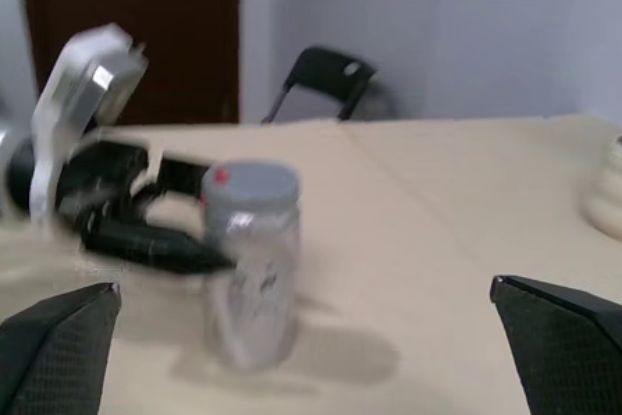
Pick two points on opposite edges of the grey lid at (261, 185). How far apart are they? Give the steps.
Actual span ≈ 4.9 cm
Opposite edges: (202, 185), (299, 185)
Span in the image = 299 - 202 = 97 px
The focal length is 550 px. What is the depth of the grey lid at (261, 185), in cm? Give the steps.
Depth = focal length * actual span / span in the image = 550 * 4.9 / 97 = 27.8 cm
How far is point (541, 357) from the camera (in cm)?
8.7
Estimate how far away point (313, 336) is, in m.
0.333
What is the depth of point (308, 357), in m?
0.316
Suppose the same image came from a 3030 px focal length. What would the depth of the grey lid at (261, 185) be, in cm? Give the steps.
Depth = focal length * actual span / span in the image = 3030 * 4.9 / 97 = 153.1 cm
